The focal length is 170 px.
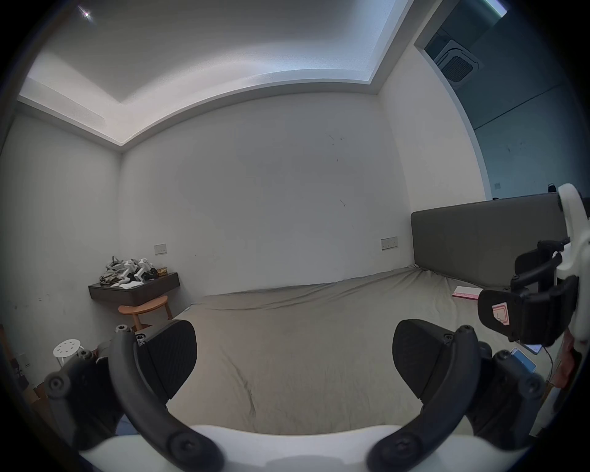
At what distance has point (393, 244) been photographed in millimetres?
1422

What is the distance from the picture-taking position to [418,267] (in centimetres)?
132.0

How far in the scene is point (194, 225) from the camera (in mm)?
1417

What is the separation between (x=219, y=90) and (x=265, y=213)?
1.422 m

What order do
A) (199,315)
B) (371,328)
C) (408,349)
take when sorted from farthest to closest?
(199,315) > (371,328) > (408,349)

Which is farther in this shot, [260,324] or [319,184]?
[319,184]

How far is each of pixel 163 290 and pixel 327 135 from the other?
2.000 m

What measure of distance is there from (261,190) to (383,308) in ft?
4.091

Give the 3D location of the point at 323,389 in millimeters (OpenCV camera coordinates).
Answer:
(87, 468, 394)

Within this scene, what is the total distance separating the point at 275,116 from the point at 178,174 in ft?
3.601

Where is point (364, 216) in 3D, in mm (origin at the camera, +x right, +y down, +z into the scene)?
(598, -176, 1418)

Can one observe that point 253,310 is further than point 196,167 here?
No

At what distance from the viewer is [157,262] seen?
1.429 m

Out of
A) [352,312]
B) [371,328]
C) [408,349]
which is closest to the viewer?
[408,349]

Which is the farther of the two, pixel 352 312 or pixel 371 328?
pixel 352 312

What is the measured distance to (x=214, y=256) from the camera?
1.426m

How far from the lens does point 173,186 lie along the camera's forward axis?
140.4cm

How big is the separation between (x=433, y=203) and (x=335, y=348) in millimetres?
1291

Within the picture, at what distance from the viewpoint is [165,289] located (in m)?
1.209

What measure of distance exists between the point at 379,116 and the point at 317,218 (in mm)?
1283

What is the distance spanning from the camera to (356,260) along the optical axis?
1427 mm

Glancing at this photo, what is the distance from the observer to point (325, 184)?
1.412 m

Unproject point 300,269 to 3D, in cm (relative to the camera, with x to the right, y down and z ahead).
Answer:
(4.2, 26.9, 142.9)
